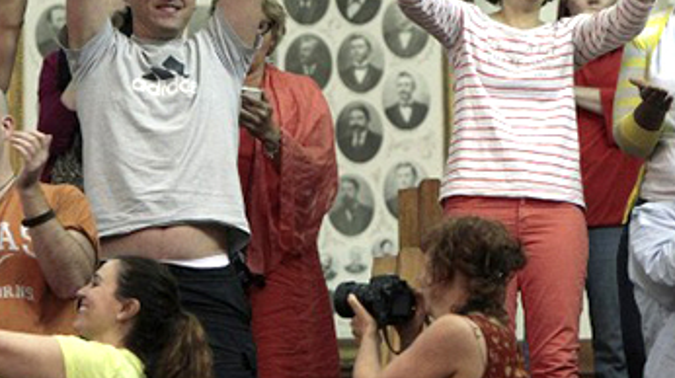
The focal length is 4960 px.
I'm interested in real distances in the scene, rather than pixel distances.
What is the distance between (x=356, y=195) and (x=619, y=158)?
468 cm

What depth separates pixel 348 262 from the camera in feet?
65.3

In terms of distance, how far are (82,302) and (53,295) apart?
1358mm

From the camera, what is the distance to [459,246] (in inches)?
445

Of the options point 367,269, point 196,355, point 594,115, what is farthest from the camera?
point 367,269

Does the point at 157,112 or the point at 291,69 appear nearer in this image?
the point at 157,112

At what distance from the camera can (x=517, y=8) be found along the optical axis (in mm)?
14165

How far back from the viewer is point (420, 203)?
55.7ft

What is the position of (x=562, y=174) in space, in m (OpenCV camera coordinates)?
(0.61, -0.04, 13.52)

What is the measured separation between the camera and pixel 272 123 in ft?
45.7

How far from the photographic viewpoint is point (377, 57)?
20062mm

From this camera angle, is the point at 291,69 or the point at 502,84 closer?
the point at 502,84

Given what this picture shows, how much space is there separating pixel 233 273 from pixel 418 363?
194 centimetres

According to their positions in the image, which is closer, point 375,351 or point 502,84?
point 375,351

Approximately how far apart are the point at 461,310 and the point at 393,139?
8.71 metres

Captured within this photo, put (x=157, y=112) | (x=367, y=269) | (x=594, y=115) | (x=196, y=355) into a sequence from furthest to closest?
1. (x=367, y=269)
2. (x=594, y=115)
3. (x=157, y=112)
4. (x=196, y=355)

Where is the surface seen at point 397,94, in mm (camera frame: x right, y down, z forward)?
(241, -383, 20047)

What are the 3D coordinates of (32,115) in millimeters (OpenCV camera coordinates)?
(-1240, -297, 20117)

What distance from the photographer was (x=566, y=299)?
43.7 feet

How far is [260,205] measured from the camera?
46.1ft

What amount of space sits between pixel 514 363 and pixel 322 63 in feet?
29.4

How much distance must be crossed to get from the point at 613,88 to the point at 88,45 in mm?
3042

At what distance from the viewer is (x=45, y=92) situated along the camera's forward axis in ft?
47.3
